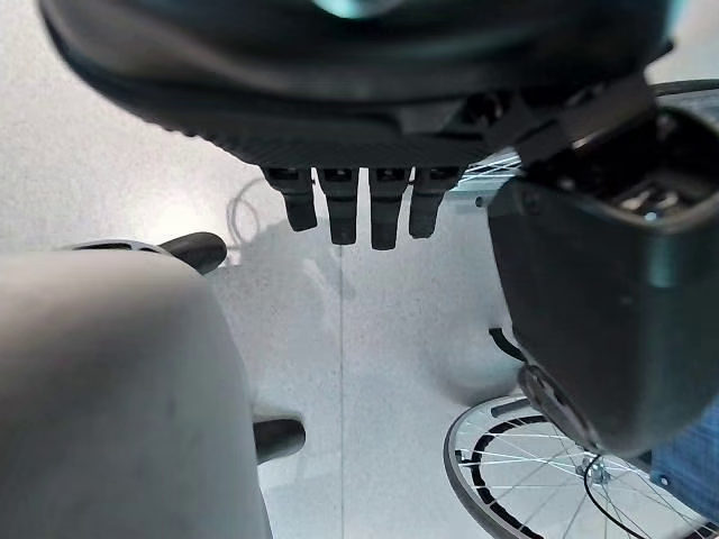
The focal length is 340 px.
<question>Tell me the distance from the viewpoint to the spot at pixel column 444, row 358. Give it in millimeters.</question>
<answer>663 mm</answer>
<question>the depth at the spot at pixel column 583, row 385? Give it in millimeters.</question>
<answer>66 mm</answer>
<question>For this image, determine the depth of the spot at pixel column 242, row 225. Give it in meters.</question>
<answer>0.549 m</answer>
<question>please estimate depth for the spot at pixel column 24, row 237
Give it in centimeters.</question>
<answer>49.7 cm</answer>
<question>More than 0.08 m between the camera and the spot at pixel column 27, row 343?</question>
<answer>yes</answer>
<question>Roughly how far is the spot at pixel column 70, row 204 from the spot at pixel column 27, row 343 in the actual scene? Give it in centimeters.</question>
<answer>47.6 cm</answer>
